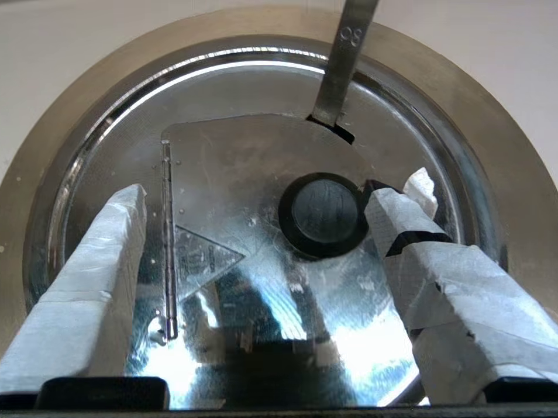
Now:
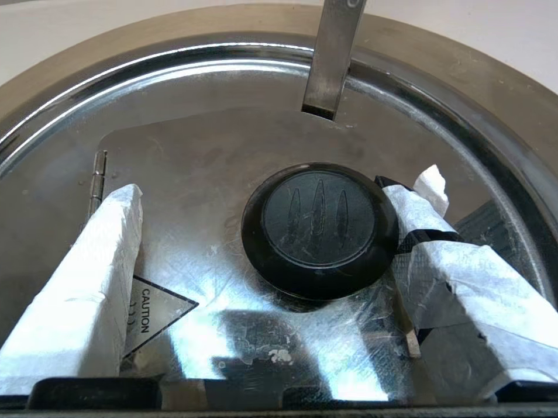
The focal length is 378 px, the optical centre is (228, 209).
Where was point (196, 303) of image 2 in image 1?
[244, 256]
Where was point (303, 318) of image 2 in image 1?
[310, 266]
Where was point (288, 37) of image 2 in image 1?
[304, 43]
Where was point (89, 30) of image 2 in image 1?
[136, 25]
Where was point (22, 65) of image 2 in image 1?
[85, 59]
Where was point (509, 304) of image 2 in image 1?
on the gripper
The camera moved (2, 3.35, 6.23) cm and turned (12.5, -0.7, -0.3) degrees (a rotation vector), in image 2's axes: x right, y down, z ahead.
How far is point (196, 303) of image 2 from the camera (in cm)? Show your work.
In image 1: (244, 256)
Lens distortion: small
With the camera's turn undone = (244, 256) rotated by (-12.5, 0.7, 0.3) degrees = (249, 344)
Parallax in x = 249 - 196 = 53 px
Pixels from centre = 249 - 228 = 21 px
Depth = (focal length · move right - pixels from centre · move ahead) / parallax = (378 · 2 - 21 · 6.23) / 53 = (756 - 130.83) / 53 = 625.17 / 53 = 11.8 cm
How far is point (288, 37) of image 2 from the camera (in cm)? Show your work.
In image 1: (304, 43)
Lens distortion: small
With the camera's turn undone = (304, 43) rotated by (-12.5, 0.7, 0.3) degrees = (304, 134)
Parallax in y = 134 - 37 = 97 px
Pixels from centre = 134 - 209 = -75 px
Depth = (focal length · move down - pixels from centre · move ahead) / parallax = (378 · 3.35 - (-75) · 6.23) / 97 = (1266.3 - (-467.25)) / 97 = 1733.55 / 97 = 17.9 cm
